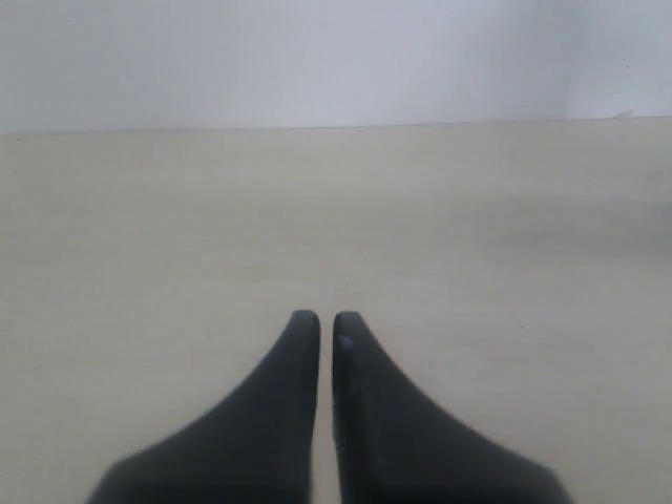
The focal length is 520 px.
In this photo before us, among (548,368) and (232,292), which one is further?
(232,292)

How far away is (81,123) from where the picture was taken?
65.2 cm

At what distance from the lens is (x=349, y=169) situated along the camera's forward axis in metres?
0.557

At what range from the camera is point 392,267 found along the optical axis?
41.7 centimetres

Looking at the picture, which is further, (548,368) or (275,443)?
(548,368)

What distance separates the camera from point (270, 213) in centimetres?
49.0

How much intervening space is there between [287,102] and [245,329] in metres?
0.351

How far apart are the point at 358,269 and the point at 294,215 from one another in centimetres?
10.0

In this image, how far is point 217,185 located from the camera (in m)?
0.539

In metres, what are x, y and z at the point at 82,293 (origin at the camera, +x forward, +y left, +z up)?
(0.406, 0.196, -0.051)

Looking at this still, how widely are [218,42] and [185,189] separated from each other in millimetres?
184

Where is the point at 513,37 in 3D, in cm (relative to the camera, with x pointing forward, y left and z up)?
(59.4, -20.5, 21.8)

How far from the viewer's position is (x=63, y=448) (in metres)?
0.296

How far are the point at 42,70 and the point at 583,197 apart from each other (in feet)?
2.009

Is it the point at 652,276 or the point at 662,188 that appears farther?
the point at 662,188

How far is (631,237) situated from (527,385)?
19.9cm

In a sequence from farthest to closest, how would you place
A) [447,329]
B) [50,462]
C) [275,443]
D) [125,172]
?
[125,172] → [447,329] → [50,462] → [275,443]

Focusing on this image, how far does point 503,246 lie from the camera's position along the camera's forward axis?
435 millimetres

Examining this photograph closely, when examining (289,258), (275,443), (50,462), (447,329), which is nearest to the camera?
(275,443)

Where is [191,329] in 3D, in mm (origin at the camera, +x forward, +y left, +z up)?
(369, 101, -72)

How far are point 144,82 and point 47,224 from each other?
22.1 centimetres

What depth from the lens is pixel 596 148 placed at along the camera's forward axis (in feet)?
1.892

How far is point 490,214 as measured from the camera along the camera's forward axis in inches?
18.68
